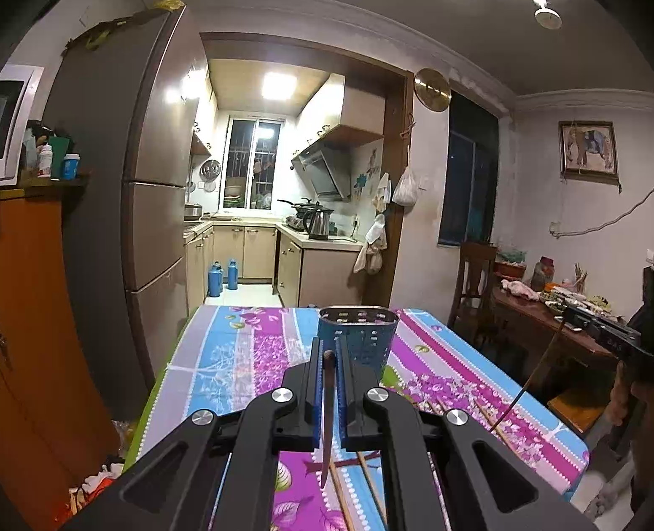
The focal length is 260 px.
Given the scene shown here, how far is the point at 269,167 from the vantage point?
3.542 m

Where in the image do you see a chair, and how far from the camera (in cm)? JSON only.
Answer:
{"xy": [472, 280], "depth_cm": 197.9}

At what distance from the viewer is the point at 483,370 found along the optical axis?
0.533 m

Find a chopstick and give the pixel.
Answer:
(327, 419)

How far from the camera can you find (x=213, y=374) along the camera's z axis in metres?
0.443

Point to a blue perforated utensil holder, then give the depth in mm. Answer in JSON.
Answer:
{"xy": [358, 341], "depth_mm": 442}

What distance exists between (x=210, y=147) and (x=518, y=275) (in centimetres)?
365.6

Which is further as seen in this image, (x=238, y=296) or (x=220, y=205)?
(x=220, y=205)

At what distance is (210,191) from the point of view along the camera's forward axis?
10.481 ft

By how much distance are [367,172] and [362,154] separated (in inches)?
9.39

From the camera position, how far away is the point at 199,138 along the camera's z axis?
216.1cm

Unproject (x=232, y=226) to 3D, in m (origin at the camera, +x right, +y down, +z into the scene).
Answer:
(-1.171, -0.488, 3.042)

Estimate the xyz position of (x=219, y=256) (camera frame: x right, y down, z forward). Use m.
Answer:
(-1.332, -0.126, 3.044)

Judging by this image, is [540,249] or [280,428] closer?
[280,428]

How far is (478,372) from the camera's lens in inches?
20.75

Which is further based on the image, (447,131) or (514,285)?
(447,131)

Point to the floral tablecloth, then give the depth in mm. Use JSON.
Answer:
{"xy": [244, 355], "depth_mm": 526}

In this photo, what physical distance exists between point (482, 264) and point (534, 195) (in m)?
0.904

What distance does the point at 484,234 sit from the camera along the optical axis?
2194 millimetres

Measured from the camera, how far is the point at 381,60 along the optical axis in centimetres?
135.8

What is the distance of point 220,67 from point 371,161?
172.9 cm
